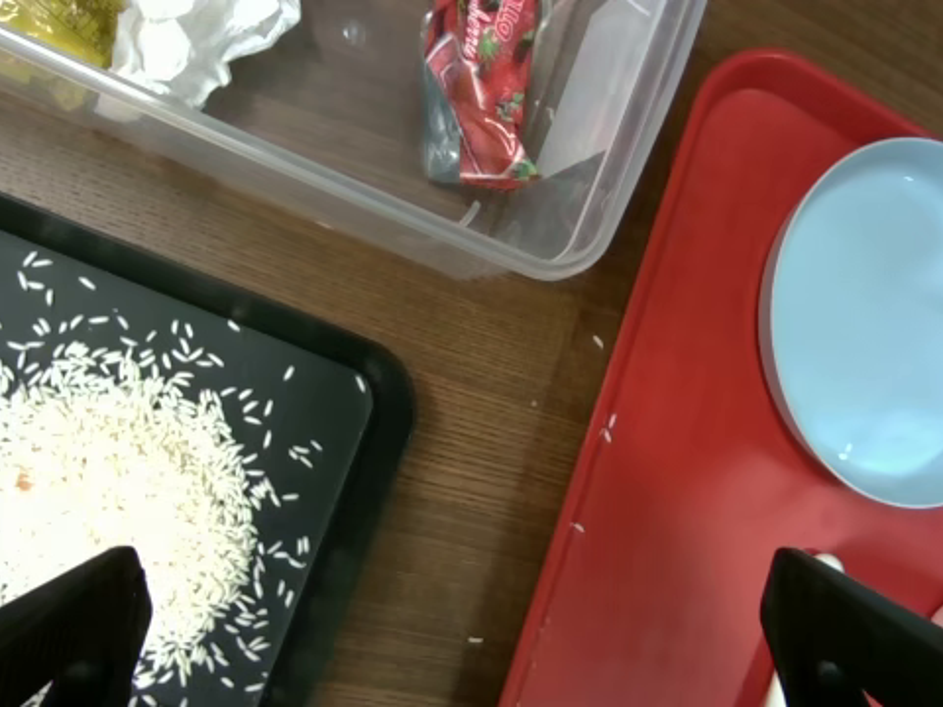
Which way should you move, and how far in each direction, so you point directly at the tissue seen at column 195, row 30? Answer in inches. -> 3.5 left, 3.0 up
For the red wrapper seen at column 480, row 89, what's the left/right correction for the gripper? Answer in inches. -> 0.3 right
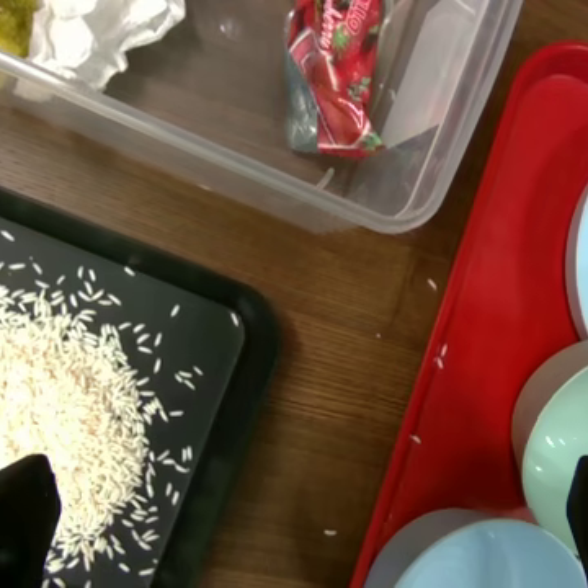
Which way should you move, and how far in each direction, so you point directly at the red wrapper seen at column 334, row 66? Answer in inches. -> 0.3 right, 2.4 up
For the black tray seen at column 234, row 342, what's the left/right correction for the gripper? Answer in inches. -> 1.6 left
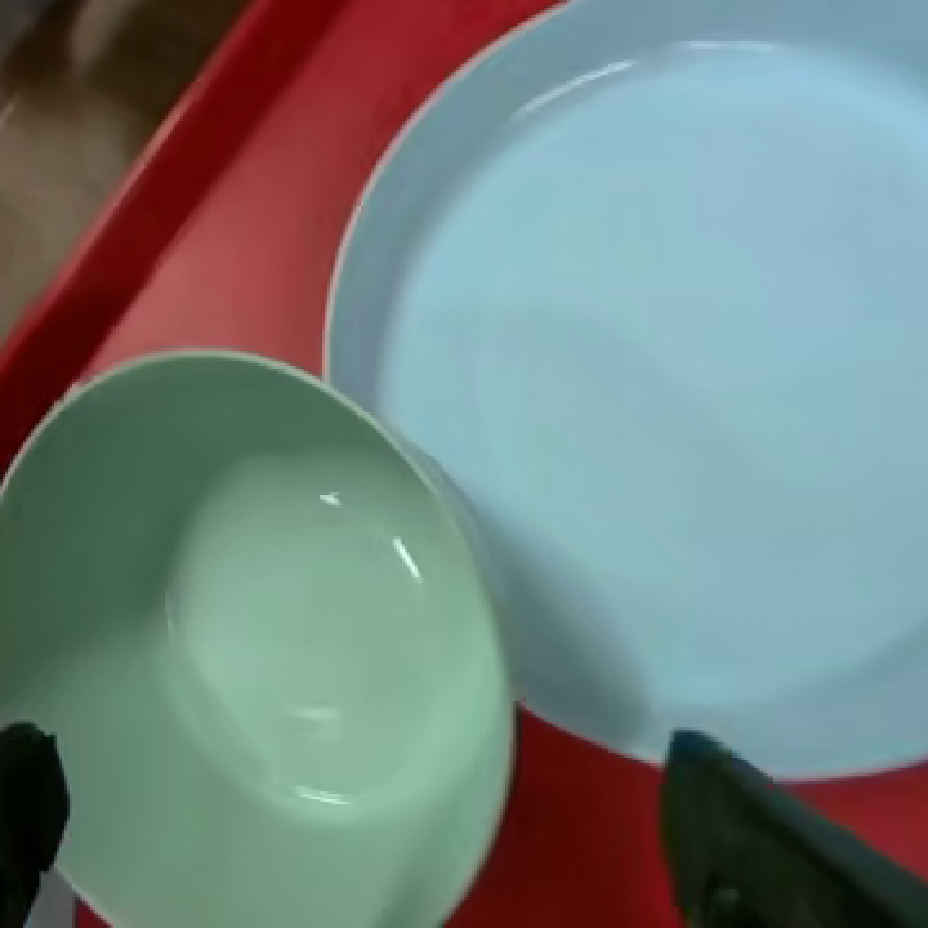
Which way should you move, and how far in each direction, so you point directly at the plate seen at column 748, row 362? Answer in inches. -> 3.8 right, 0.4 up
For the green bowl seen at column 248, row 643, what's the left/right correction for the gripper? Answer in inches. -> 1.1 left
